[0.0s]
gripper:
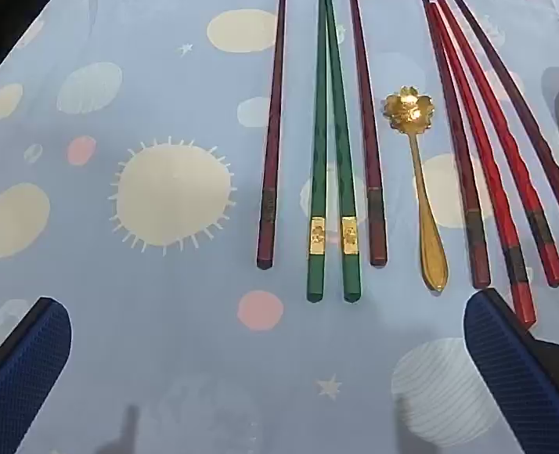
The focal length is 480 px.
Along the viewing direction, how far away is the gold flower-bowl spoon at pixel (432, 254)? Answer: approximately 8.5 inches
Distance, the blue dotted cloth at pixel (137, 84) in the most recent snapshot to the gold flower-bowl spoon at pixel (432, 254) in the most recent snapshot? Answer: approximately 8.0 inches
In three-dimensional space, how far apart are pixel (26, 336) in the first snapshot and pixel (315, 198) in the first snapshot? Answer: approximately 6.5 inches
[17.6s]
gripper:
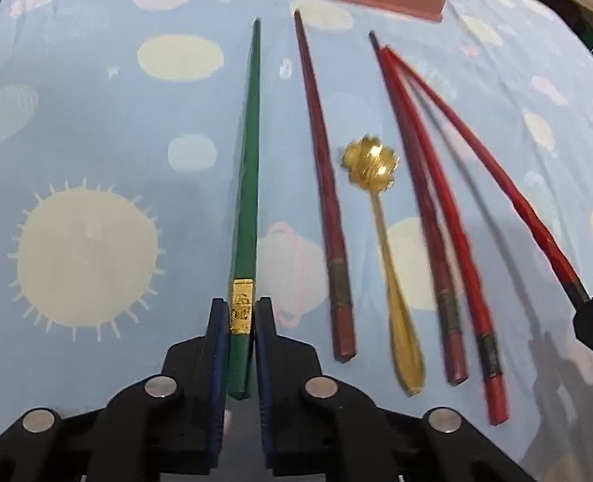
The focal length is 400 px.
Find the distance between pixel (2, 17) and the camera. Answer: approximately 8.3 inches
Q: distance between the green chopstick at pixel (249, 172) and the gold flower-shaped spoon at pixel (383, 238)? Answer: approximately 2.6 inches
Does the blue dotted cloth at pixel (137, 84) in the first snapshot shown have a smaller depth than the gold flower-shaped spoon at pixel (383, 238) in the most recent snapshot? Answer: no
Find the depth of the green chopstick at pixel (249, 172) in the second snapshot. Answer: approximately 6.8 inches
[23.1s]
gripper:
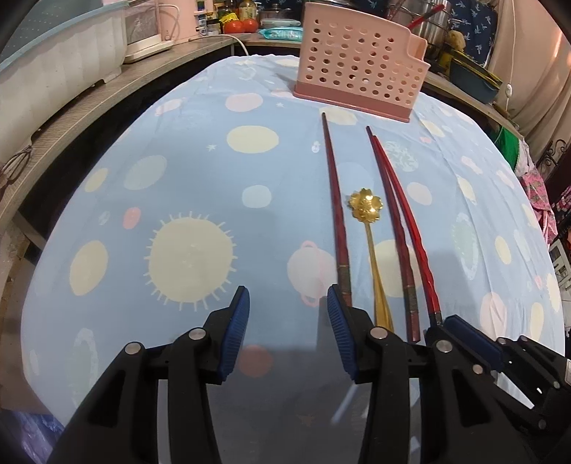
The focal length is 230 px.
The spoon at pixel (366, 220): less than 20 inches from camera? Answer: yes
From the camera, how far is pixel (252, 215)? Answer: approximately 6.4 inches
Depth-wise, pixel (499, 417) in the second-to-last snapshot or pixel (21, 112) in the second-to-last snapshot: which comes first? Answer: pixel (499, 417) in the second-to-last snapshot
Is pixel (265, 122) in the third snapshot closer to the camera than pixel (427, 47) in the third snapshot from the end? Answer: yes
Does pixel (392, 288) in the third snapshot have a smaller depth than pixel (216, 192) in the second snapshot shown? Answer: yes
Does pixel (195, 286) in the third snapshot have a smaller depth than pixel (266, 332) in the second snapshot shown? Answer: no
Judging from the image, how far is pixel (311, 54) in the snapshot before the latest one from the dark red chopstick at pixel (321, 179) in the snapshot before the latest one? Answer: approximately 4.1 inches
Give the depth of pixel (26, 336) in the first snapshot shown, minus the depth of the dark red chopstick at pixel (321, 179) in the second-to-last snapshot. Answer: -3.7 inches
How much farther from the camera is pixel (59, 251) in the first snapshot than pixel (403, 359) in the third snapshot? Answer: 6.6 inches
